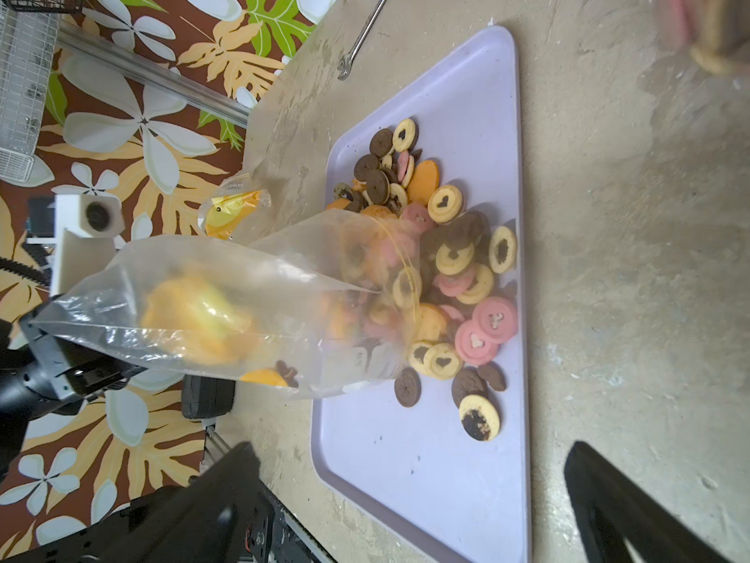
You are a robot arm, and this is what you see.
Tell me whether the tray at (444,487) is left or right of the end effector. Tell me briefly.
With respect to the fingers, the tray at (444,487) is located on the right.

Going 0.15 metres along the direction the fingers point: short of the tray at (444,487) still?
nope

